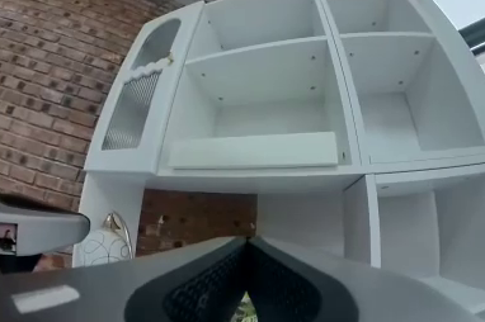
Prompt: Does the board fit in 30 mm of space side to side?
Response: no

